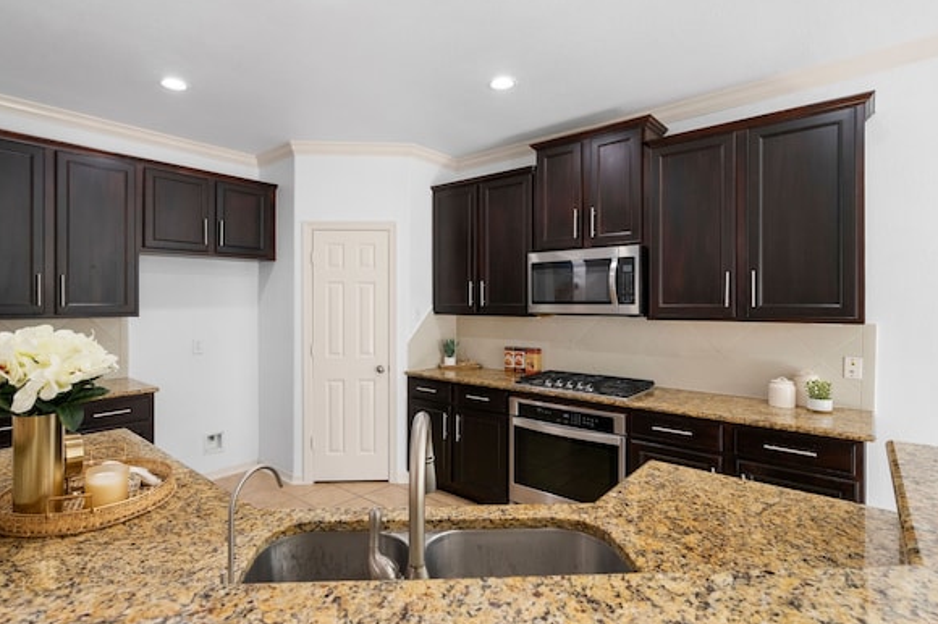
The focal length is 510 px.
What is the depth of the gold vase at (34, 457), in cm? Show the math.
Endpoints: (37, 414), (36, 513)
Physical size ≈ 22.7 cm
Apparent size = √((37 − 36)² + (513 − 414)²) = 99 px
Distance = focal length × physical size / apparent size = 510 × 22.7 / 99 = 116.9 cm
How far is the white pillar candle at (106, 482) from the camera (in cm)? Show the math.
Endpoints: (107, 461), (107, 505)
Physical size ≈ 11.0 cm
Apparent size = 505 − 461 = 44 px
Distance = focal length × physical size / apparent size = 510 × 11.0 / 44 = 127.5 cm
